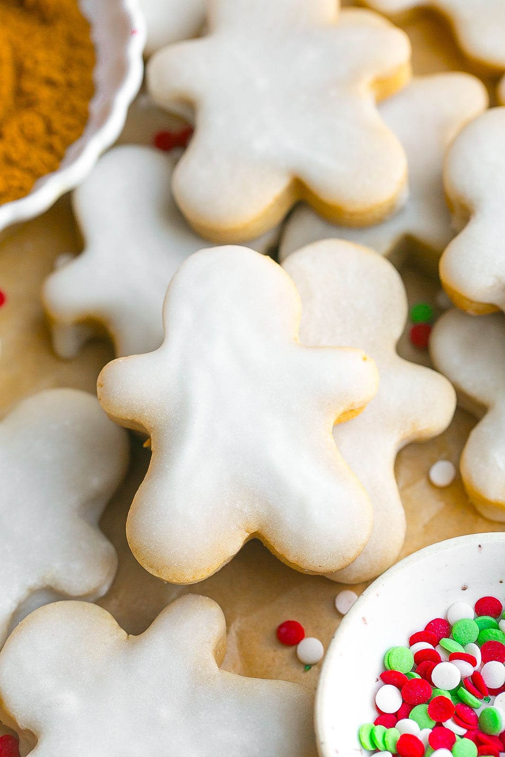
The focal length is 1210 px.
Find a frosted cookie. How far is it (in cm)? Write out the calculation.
Position in the image: (404, 388)
Endpoints: (347, 242), (395, 557)
Size in the image = √((395 − 347)² + (557 − 242)²) = 319 px
Real size ≈ 7.2 cm
Distance = focal length × real size / size in the image = 1210 × 7.2 / 319 = 27.3 cm
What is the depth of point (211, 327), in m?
0.253
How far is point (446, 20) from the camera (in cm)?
31.4
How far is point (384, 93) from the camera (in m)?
0.295
